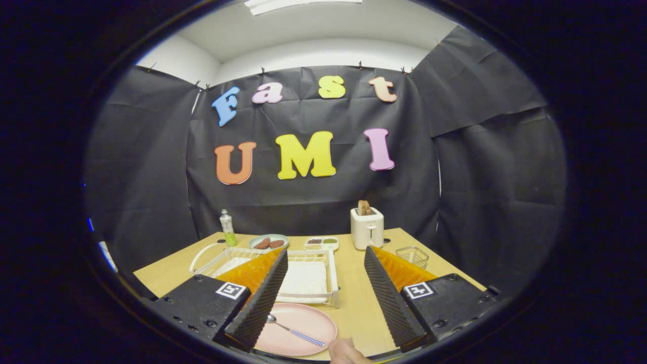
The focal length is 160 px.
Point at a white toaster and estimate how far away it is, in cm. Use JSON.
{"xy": [367, 225], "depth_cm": 62.2}
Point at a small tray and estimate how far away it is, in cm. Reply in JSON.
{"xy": [311, 245], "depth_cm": 69.5}
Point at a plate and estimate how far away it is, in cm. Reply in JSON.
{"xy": [275, 236], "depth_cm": 80.5}
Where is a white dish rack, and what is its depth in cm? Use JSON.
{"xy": [309, 287], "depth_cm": 37.4}
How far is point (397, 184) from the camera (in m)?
0.97
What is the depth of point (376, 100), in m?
0.94
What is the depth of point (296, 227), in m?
0.95
